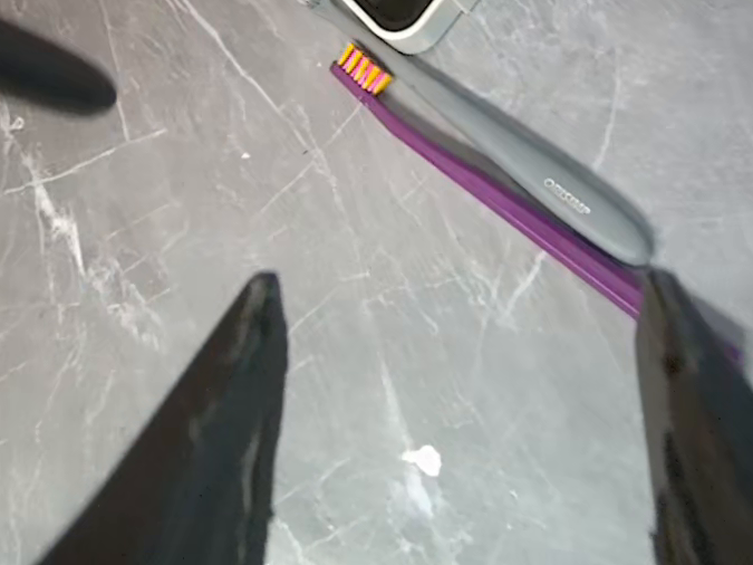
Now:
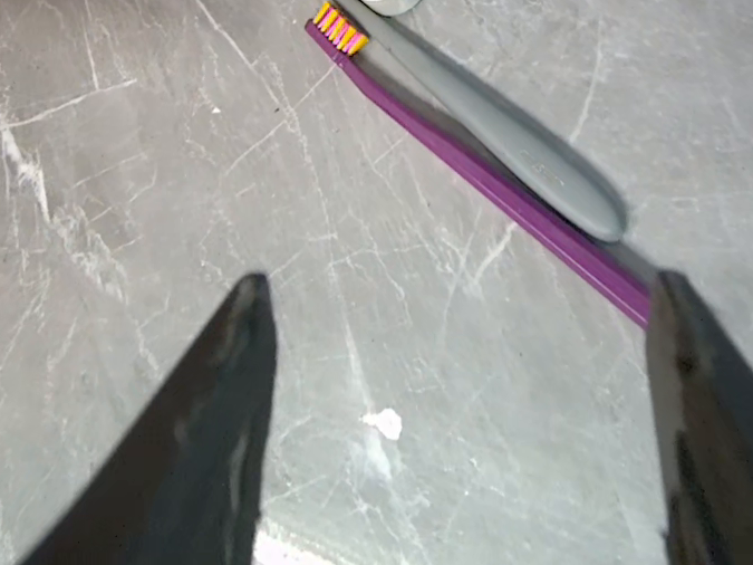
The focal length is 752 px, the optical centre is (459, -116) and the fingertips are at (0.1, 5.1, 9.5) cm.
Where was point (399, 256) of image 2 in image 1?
[432, 291]
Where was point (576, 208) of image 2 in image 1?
[603, 234]
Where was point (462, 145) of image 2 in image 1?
[488, 178]
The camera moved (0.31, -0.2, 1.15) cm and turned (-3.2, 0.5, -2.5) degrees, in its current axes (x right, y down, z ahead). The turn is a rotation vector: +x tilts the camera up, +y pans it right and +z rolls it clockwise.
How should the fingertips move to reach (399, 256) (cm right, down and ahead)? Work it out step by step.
Same point in image 1: (432, 291)
Lens distortion: small, but non-square pixels can throw off triangulation
Depth: about 27.1 cm
Right of the camera: about -2.2 cm
Down from the camera: about 12.5 cm
Offset = (right, down, depth) - fingertips = (-2.2, 12.5, 27.1) - (0.1, 5.1, 9.5) = (-2.3, 7.4, 17.6) cm
Between the fingers? no
